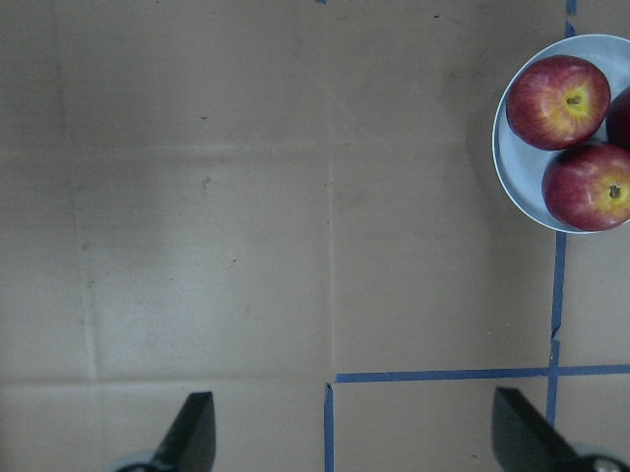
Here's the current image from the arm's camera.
What distance is pixel column 133, row 414 from the camera at? Tell me briefly. Pixel column 133, row 414 is at a depth of 48.0 centimeters.
depth of pixel column 136, row 223
Use a full sentence. Pixel column 136, row 223 has a depth from the camera of 45.2 centimeters.
Is pixel column 518, row 308 more than 67 centimeters from where the picture was taken? Nope
Estimate depth: pixel column 292, row 230. Use a full sentence. The distance between the camera and pixel column 292, row 230 comes out to 45.5 centimeters.
Find the distance between pixel column 130, row 411 and the camera. Use a full sentence. Along the camera's viewing axis, pixel column 130, row 411 is 47.9 centimeters out.
